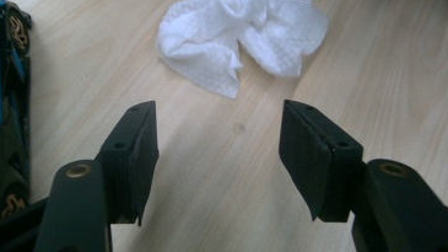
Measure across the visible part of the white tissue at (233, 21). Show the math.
Physical size ≈ 8.0 cm
Endpoints: (183, 1), (309, 53)
Size in the image = √((309 − 183)² + (53 − 1)²) = 136 px
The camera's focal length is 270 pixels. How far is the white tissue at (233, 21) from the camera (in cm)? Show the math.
Depth = focal length × physical size ÷ size in the image = 270 × 8.0 ÷ 136 = 15.9 cm
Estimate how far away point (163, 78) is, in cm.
14.6
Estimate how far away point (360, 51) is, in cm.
16.6
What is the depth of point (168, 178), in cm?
12.3
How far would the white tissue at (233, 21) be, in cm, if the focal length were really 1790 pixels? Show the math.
Depth = focal length × physical size ÷ size in the image = 1790 × 8.0 ÷ 136 = 105.3 cm
